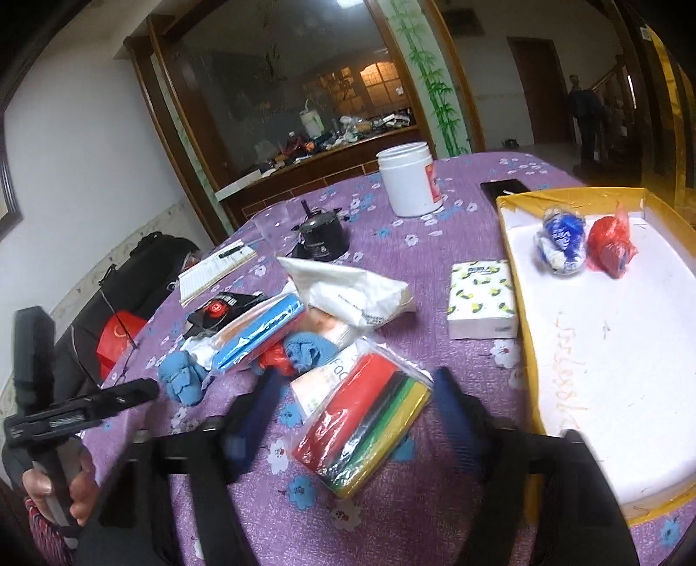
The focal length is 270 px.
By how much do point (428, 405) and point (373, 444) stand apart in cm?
4.6

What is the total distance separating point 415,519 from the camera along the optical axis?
10.1 centimetres

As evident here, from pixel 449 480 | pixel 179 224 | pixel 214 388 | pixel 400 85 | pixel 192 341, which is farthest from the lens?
pixel 179 224

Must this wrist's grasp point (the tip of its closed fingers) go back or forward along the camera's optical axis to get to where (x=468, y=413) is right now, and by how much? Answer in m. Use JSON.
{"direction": "back", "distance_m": 0.050}

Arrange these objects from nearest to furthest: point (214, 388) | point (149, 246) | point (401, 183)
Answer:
point (214, 388) < point (401, 183) < point (149, 246)

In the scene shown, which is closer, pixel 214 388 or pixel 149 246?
pixel 214 388

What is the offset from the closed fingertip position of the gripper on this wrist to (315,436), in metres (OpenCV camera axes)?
(-0.024, 0.041, 0.008)

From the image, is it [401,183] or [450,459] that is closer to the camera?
[450,459]

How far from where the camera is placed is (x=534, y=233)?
250 millimetres

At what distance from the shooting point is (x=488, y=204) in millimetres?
350

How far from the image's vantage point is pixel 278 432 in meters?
0.175

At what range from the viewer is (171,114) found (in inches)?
45.41

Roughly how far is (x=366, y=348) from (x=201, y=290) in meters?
0.420

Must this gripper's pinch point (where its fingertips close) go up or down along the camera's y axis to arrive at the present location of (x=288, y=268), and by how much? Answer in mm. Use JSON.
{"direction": "up", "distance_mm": 61}

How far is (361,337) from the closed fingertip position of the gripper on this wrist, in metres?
0.073

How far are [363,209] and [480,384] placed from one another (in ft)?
1.314

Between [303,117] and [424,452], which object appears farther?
[303,117]

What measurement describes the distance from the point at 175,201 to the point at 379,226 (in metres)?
1.859

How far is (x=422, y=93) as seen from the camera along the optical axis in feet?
3.271

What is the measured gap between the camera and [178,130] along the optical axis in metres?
1.235

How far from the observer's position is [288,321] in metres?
0.183

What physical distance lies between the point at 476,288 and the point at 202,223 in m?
1.851

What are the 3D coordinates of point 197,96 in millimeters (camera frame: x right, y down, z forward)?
(-1013, -1306, 1120)

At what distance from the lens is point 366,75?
98.4cm

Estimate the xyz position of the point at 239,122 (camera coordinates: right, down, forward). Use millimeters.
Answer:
(-702, -1077, 1259)

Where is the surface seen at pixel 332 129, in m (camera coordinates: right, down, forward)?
(-0.121, -0.896, 1.206)

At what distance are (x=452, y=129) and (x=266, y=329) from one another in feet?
4.539
